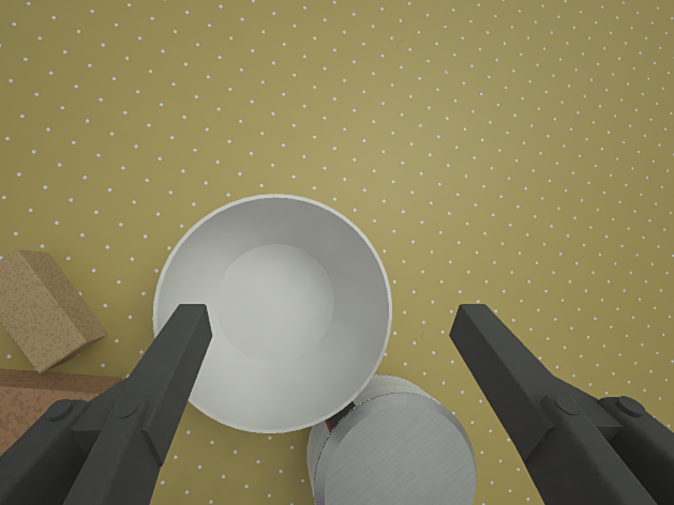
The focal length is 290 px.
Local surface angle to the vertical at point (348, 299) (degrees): 36
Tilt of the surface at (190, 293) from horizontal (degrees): 61
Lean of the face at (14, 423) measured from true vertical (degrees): 90
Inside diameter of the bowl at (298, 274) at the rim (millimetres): 100
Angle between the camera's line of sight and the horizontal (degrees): 76
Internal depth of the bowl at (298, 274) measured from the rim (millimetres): 38
